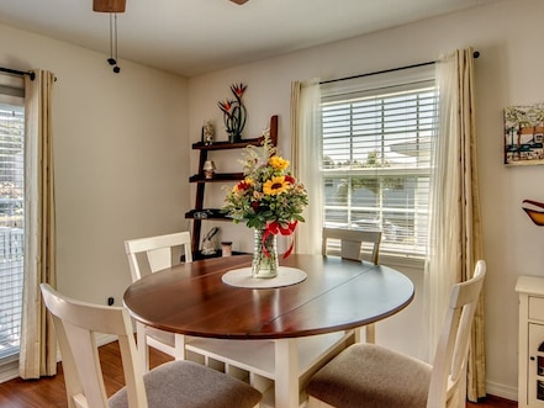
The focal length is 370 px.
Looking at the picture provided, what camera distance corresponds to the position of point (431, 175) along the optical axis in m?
2.35

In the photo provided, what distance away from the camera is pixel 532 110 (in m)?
2.03

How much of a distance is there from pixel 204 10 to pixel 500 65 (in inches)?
73.5

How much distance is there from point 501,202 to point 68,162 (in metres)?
3.06

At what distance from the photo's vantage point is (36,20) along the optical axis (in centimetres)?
244

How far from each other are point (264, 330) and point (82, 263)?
236cm

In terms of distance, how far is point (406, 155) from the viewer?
8.17 feet

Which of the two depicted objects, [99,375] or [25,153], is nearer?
[99,375]

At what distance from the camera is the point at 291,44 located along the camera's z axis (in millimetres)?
2844

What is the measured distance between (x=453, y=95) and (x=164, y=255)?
2051mm

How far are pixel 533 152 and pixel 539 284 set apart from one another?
0.74 m

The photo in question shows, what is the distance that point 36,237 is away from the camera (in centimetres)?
258

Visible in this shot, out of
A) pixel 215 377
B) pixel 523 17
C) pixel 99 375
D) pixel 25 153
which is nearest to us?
pixel 99 375

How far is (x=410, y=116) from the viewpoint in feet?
8.09

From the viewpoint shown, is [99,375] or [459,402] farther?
[459,402]

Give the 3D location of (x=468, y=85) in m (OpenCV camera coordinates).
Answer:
(1.19, -0.72, 2.13)

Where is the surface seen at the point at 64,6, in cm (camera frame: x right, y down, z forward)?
(-126, -121, 225)

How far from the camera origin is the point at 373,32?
2.58 metres

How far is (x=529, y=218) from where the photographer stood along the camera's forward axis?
6.85 feet

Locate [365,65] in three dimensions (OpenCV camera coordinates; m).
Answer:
(0.70, -1.02, 2.63)

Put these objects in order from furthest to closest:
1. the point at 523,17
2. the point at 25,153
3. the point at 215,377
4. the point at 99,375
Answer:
1. the point at 25,153
2. the point at 523,17
3. the point at 215,377
4. the point at 99,375

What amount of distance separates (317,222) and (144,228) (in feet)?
5.42

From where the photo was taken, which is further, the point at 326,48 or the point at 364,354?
the point at 326,48
